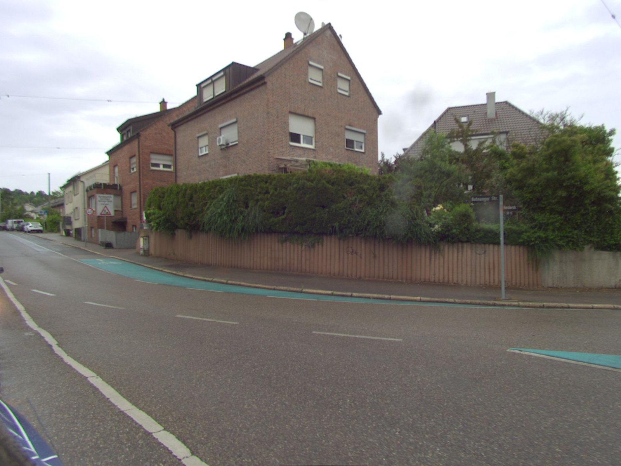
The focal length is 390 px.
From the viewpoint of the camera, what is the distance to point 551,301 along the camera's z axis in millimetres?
10652

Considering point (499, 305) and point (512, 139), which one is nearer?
point (499, 305)

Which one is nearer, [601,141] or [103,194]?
[601,141]

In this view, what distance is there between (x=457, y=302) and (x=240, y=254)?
384 inches

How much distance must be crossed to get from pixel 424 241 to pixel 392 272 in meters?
1.64

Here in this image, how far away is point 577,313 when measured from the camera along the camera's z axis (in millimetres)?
9283

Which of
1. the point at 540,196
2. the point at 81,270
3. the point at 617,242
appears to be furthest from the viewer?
the point at 81,270

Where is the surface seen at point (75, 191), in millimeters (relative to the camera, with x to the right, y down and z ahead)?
(-26090, -4510, 44137)

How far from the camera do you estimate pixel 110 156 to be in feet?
123

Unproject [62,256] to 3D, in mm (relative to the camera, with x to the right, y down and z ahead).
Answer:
(-15485, 1429, 24822)

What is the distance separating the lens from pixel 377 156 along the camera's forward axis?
80.4 ft

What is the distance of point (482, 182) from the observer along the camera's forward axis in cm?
2355

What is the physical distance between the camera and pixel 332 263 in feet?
50.5

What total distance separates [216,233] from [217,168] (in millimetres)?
6213

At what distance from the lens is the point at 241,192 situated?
1627 centimetres

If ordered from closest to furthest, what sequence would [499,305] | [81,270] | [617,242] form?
1. [499,305]
2. [617,242]
3. [81,270]

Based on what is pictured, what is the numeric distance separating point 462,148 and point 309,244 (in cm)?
1786

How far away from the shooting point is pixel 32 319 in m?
7.18

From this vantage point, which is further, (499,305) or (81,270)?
(81,270)

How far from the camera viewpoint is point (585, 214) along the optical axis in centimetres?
1418

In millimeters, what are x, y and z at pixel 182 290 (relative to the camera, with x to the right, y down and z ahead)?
(-3862, 1687, 11856)

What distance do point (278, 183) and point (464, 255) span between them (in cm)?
774

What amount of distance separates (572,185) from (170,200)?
1739cm
